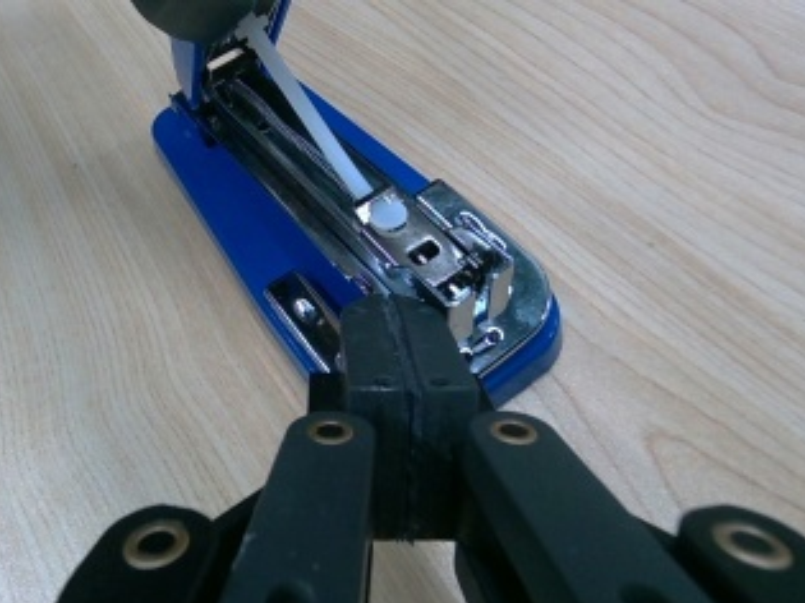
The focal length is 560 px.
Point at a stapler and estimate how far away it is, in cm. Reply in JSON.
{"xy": [333, 223], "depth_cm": 12.2}
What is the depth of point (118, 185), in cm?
17.7
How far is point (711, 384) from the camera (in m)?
0.12
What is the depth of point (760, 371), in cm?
12.1
